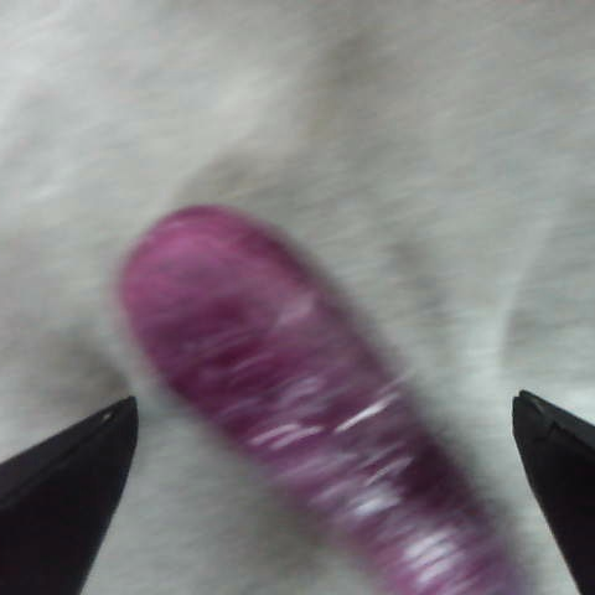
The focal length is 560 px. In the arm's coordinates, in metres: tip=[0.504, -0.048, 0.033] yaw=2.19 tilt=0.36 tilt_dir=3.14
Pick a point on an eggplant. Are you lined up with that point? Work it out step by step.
Eggplant: at (305, 409)
Where the gripper would land: (326, 412)
Error right in the image ≈ -0.008 m
Error up in the image ≈ 0.007 m
Image right, in the arm's axes = (cos(yaw), sin(yaw)) = (cos(2.19), sin(2.19)) = (-0.580, 0.814)
Image up, in the arm's axes = (-sin(yaw), cos(yaw)) = (-0.814, -0.580)
Move = error right × image right + error up × image up = -0.008 × (-0.580, 0.814) + 0.007 × (-0.814, -0.580) = (-0.001, -0.011) m
New position = tip + move = (0.504, -0.048) + (-0.001, -0.011) = (0.503, -0.059) m
Distance to move = √((-0.001)² + (-0.011)²) = 0.011 m
Lined up (within 0.02 m)? 0.011 < 0.02, so yes
